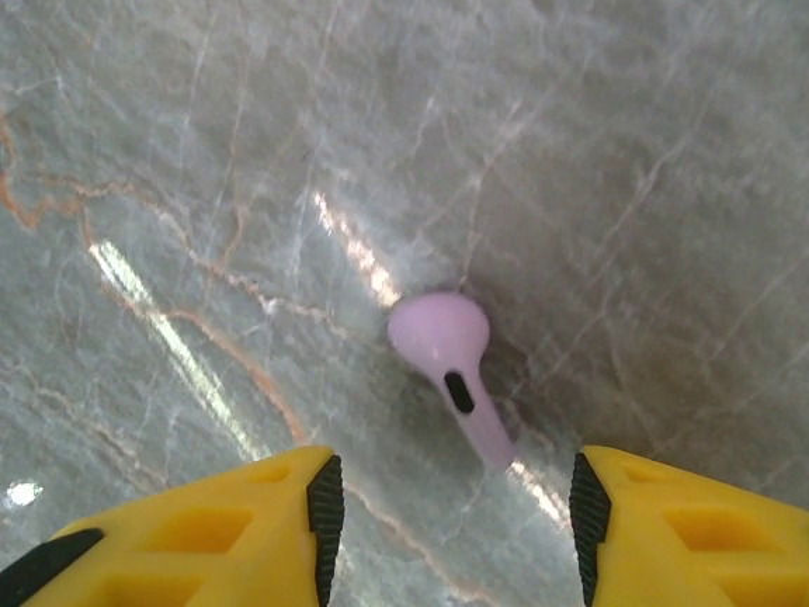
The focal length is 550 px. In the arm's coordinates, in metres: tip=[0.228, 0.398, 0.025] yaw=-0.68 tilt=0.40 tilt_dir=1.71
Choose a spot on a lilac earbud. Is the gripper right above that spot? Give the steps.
Lilac earbud: pixel (438, 332)
Spot straight below the gripper: (468, 451)
Gap right in the image ≈ -0.003 m
Gap up in the image ≈ 0.025 m
Image right, in the arm's axes = (cos(yaw), sin(yaw)) = (cos(-0.68), sin(-0.68)) = (0.778, -0.629)
Image up, in the arm's axes = (-sin(yaw), cos(yaw)) = (0.629, 0.778)
Move = gap right * image right + gap up * image up = -0.003 * (0.778, -0.629) + 0.025 * (0.629, 0.778) = (0.013, 0.021) m
New position = tip + move = (0.228, 0.398) + (0.013, 0.021) = (0.241, 0.419) m
Length of the move = sqrt(0.013^2 + 0.021^2) = 0.025 m
Lined up (within 0.02 m)? 0.025 >= 0.02, so no
